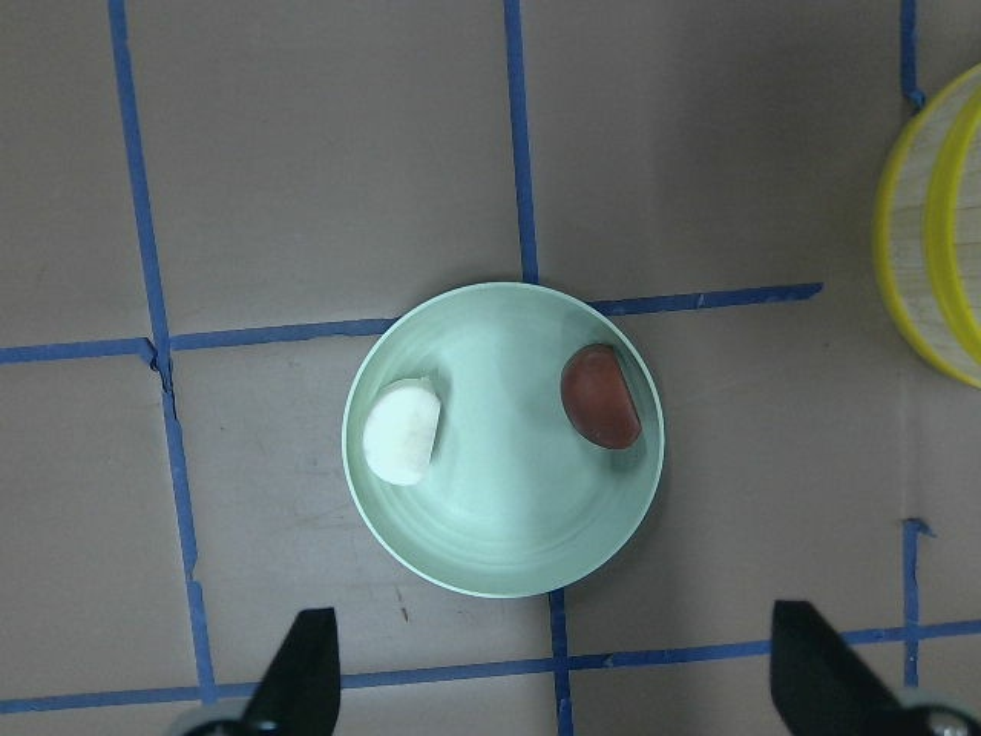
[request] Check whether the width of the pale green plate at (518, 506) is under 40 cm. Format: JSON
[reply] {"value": true}
